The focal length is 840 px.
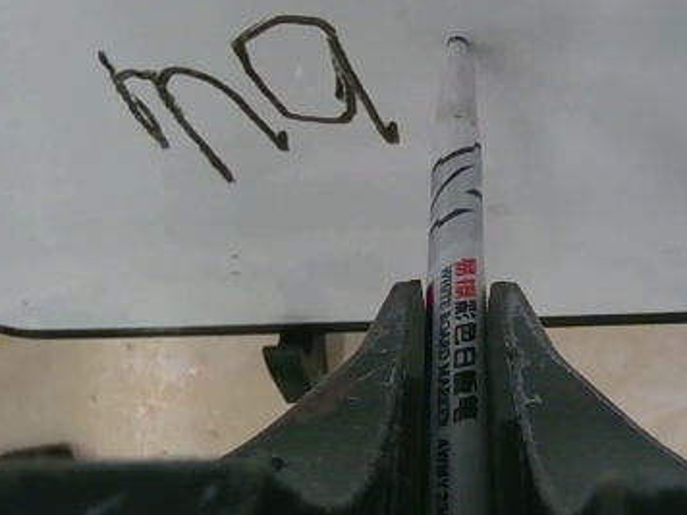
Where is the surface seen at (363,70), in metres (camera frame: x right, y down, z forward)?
(0.005, -0.044, 0.194)

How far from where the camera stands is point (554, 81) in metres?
0.187

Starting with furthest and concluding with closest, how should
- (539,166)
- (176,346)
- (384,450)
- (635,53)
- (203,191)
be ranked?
(176,346) → (203,191) → (539,166) → (635,53) → (384,450)

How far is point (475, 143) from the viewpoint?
0.162 m

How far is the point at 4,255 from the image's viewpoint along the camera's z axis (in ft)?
0.947

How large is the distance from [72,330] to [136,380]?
0.036 meters

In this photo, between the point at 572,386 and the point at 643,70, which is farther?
the point at 643,70

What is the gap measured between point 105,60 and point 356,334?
138 mm

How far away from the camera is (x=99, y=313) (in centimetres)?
31.2

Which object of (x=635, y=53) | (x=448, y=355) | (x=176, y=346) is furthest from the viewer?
(x=176, y=346)

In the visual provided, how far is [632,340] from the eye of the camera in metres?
0.288

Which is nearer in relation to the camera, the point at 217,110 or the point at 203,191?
the point at 217,110

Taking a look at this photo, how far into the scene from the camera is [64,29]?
0.200 metres

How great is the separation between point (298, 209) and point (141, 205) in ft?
0.151

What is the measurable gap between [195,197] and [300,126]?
4.7 cm

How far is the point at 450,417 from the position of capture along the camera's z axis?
103 mm

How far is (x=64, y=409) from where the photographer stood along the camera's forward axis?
0.361m

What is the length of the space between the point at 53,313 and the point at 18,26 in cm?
13.9

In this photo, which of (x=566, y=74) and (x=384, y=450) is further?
(x=566, y=74)

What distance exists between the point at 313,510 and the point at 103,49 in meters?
0.178

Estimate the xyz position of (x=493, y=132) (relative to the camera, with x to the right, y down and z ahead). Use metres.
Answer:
(0.038, -0.031, 0.205)

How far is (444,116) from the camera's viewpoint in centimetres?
16.8

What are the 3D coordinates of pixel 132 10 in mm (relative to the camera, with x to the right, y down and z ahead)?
(-46, -55, 191)
